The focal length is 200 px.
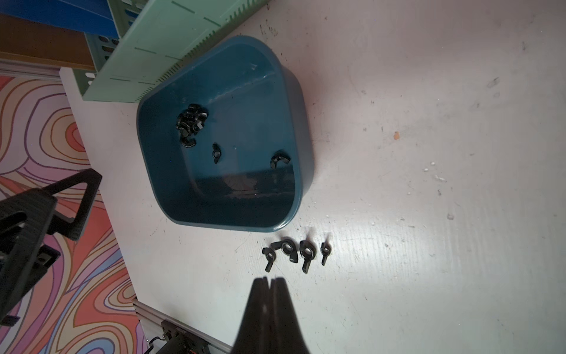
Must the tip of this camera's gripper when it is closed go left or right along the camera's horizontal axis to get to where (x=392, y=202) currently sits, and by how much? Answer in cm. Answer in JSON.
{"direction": "right", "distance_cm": 11.4}

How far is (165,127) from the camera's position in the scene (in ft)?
1.01

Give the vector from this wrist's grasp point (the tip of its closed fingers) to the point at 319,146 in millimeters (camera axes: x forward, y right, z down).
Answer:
(120, 49, -82)

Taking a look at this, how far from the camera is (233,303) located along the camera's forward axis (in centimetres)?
36.8

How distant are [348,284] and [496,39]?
0.781ft

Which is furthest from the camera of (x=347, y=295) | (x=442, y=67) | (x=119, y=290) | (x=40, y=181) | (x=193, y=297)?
(x=119, y=290)

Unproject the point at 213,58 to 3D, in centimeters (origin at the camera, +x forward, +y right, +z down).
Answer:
(18.8, -5.7, -10.5)

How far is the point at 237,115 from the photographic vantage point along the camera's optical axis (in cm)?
26.3

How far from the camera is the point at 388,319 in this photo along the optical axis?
0.22 meters

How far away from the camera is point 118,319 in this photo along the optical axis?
2.113 feet

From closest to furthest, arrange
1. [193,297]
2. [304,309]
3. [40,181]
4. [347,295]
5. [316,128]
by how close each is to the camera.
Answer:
[316,128] < [347,295] < [304,309] < [193,297] < [40,181]

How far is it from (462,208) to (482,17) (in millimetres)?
130

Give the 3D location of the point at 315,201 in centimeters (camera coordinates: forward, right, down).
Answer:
(23.3, 5.0, 2.7)

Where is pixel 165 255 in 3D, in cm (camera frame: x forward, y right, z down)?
(47.2, -25.6, 17.4)

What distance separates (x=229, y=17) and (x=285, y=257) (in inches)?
11.17

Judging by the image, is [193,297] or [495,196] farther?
[193,297]

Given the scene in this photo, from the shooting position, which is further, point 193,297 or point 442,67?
point 193,297

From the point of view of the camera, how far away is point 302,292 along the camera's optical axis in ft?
0.90

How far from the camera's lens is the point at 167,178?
310mm

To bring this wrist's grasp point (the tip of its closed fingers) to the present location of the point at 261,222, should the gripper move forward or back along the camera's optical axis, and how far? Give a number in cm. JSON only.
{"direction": "forward", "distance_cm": 11.2}

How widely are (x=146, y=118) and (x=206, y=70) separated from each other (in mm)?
134

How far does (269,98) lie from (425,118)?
153mm

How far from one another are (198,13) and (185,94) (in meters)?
0.09

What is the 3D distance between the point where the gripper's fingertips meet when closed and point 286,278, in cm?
20.9

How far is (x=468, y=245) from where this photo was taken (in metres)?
0.17

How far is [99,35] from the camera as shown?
0.856ft

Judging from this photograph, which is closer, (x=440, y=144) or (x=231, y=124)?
(x=440, y=144)
